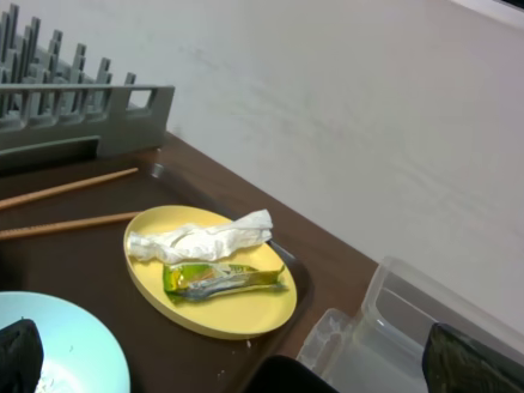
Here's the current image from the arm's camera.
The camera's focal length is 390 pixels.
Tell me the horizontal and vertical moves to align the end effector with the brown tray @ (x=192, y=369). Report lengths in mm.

28 mm to the left and 162 mm down

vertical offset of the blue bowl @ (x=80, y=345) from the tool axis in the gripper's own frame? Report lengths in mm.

112 mm down

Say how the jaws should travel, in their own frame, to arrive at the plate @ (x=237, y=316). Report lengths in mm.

8 mm to the right, 166 mm down and 218 mm forward

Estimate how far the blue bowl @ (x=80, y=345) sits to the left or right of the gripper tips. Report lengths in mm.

96 mm to the left

